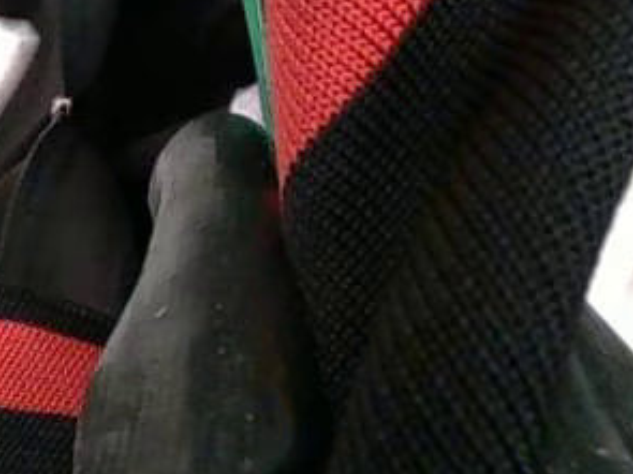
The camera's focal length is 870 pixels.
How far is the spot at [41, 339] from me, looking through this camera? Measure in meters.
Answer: Approximately 0.098 m.
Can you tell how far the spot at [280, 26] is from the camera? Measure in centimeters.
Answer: Its depth is about 6.2 cm.
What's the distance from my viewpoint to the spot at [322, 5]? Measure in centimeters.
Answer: It's 6.0 cm away.
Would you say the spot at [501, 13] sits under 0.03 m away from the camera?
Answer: no
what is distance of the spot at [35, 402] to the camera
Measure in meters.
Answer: Close to 0.096 m.
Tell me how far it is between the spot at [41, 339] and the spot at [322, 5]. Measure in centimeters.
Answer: Best guess: 5.7 cm.
